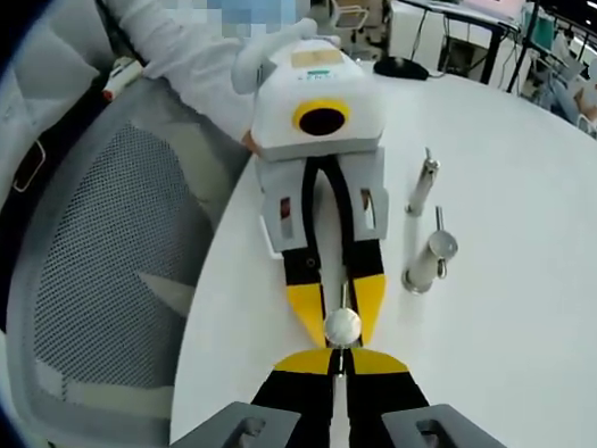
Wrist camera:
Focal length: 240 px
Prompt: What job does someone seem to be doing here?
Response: handling small metal parts with grippers

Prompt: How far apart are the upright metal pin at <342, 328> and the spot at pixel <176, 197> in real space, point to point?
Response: 26.8 cm.

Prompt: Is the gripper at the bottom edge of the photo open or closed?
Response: It looks nearly closed, with its yellow-tipped fingers close together.

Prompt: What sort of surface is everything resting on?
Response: a smooth white tabletop

